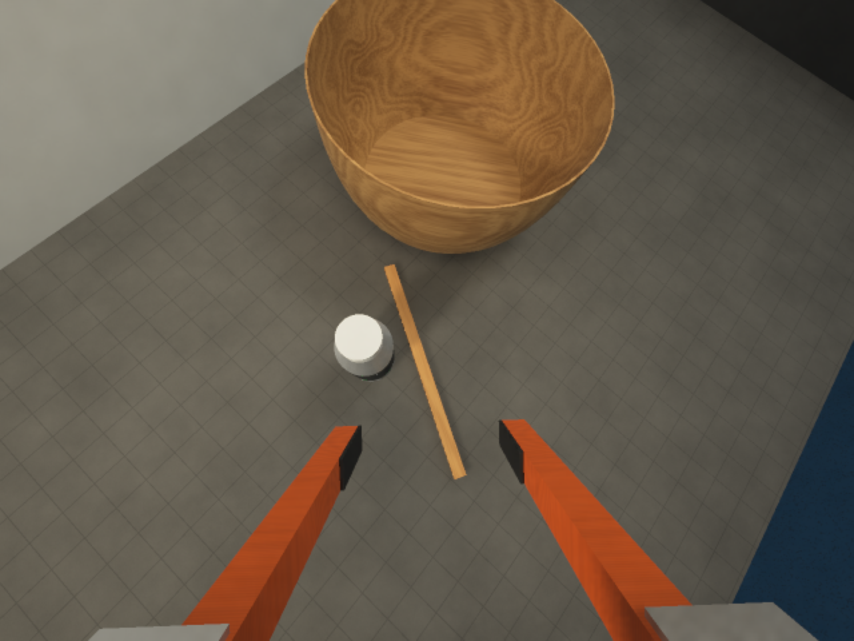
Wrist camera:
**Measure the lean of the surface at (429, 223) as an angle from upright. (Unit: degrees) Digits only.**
2

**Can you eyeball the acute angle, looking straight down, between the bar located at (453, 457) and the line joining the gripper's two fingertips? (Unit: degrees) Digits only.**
73

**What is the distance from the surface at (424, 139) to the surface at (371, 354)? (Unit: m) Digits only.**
0.289

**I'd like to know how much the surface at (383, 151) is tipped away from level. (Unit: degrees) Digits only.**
0

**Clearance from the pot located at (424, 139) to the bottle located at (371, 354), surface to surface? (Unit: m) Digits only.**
0.078

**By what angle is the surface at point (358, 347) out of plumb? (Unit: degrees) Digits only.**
90

